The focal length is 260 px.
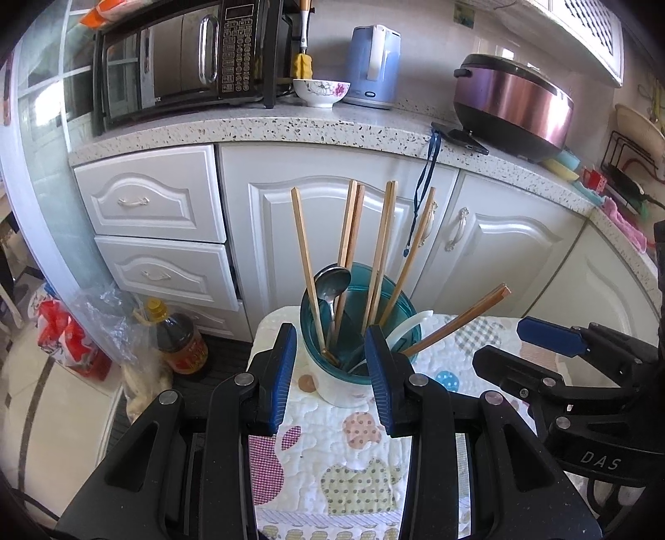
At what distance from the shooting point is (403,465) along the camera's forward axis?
0.753 ft

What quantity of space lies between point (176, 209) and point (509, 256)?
2.526 ft

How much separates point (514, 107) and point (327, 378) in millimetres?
613

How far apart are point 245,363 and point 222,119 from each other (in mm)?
732

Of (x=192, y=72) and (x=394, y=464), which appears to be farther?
(x=192, y=72)

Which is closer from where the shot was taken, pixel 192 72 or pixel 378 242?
pixel 378 242

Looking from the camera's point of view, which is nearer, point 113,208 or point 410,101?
point 113,208

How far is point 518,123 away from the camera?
364 millimetres

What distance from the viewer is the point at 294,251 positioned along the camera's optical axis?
0.552 m

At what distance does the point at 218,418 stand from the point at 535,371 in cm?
13.0

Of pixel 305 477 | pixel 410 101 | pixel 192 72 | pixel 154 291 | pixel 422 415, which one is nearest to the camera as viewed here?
pixel 422 415

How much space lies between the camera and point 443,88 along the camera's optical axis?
626 millimetres

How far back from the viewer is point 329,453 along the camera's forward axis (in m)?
0.241

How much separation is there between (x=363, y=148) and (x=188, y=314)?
27.75 inches

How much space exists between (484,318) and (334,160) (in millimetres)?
394

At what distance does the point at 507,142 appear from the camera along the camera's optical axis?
415mm

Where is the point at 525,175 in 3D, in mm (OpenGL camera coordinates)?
(375, 183, -356)

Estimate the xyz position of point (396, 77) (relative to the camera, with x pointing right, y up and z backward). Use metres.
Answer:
(0.185, 0.533, -0.535)

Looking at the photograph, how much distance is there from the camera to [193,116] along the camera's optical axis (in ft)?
1.277

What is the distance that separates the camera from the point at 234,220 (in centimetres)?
50.4

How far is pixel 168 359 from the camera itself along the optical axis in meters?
0.629

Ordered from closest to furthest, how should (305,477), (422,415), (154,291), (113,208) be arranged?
(422,415), (305,477), (113,208), (154,291)

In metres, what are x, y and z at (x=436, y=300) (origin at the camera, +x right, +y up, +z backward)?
(0.286, -0.078, -0.638)
